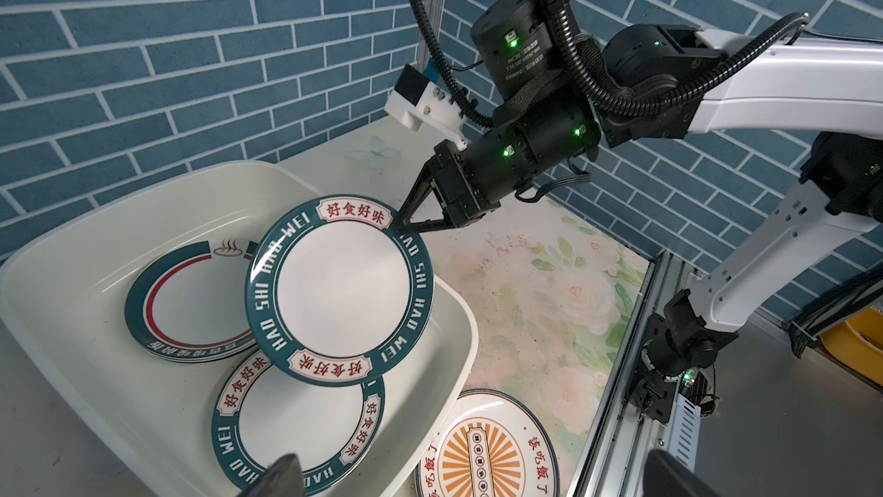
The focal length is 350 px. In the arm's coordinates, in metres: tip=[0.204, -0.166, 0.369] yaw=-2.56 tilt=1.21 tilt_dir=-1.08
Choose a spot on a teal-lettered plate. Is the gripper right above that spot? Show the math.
Teal-lettered plate: pixel (276, 416)
Where the gripper would land: below the picture
Gap right in the picture ≈ -0.143 m
Gap up in the picture ≈ 0.123 m
Picture right, in the arm's axes = (cos(yaw), sin(yaw)) = (cos(-2.56), sin(-2.56)) = (-0.836, -0.549)
Picture up, in the arm's axes = (-sin(yaw), cos(yaw)) = (0.549, -0.836)
Move = gap right * picture right + gap up * picture up = -0.143 * (-0.836, -0.549) + 0.123 * (0.549, -0.836) = (0.187, -0.024) m
Goal = tip + move = (0.204, -0.166) + (0.187, -0.024) = (0.391, -0.190) m
Distance to move = sqrt(0.187^2 + (-0.024)^2) = 0.189 m
Lined up (within 0.02 m)? 0.189 >= 0.02, so no
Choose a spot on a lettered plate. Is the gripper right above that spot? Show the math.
Lettered plate: pixel (338, 292)
Where the gripper would land: below the picture
Gap right in the picture ≈ -0.084 m
Gap up in the picture ≈ 0.181 m
Picture right, in the arm's axes = (cos(yaw), sin(yaw)) = (cos(-2.56), sin(-2.56)) = (-0.836, -0.549)
Picture up, in the arm's axes = (-sin(yaw), cos(yaw)) = (0.549, -0.836)
Move = gap right * picture right + gap up * picture up = -0.084 * (-0.836, -0.549) + 0.181 * (0.549, -0.836) = (0.170, -0.105) m
Goal = tip + move = (0.204, -0.166) + (0.170, -0.105) = (0.374, -0.271) m
Distance to move = sqrt(0.170^2 + (-0.105)^2) = 0.200 m
Lined up (within 0.02 m)? 0.200 >= 0.02, so no
